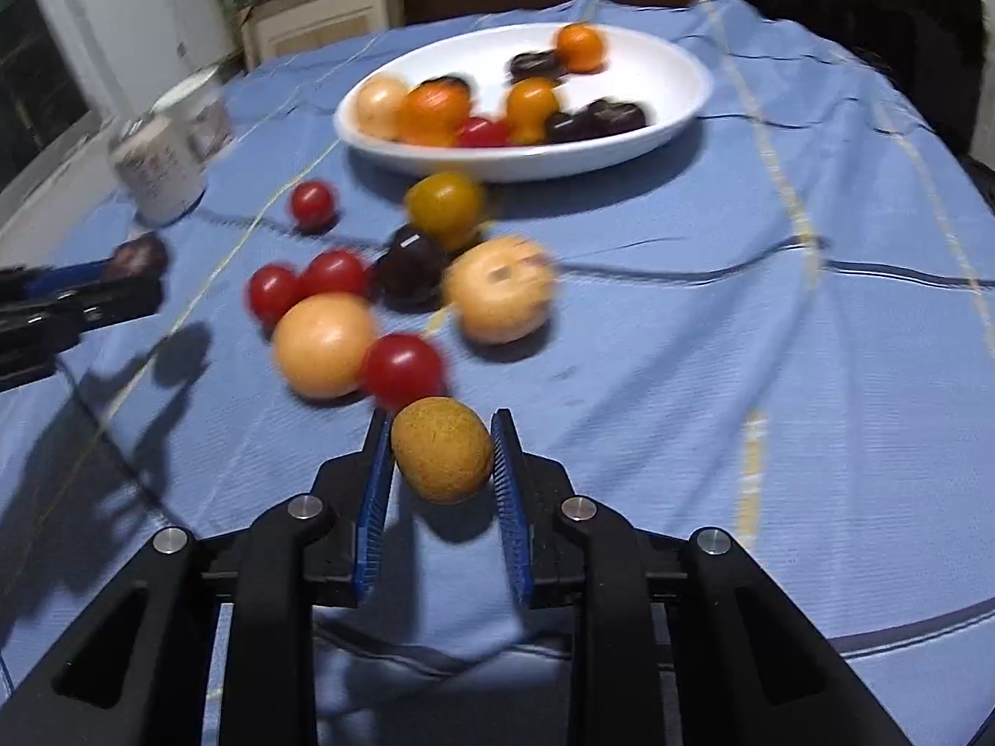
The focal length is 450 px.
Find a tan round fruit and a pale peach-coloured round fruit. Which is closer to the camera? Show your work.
Tan round fruit: at (442, 449), depth ~ 10.5 cm
Pale peach-coloured round fruit: at (324, 336), depth ~ 16.0 cm
Compare the depths: 10.5 < 16.0
Answer: tan round fruit
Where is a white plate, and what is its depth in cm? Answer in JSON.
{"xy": [650, 71], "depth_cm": 28.4}
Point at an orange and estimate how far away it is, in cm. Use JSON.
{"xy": [581, 48], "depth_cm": 29.8}
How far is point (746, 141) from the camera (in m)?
0.226
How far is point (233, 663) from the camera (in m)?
0.041
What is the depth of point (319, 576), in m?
0.063
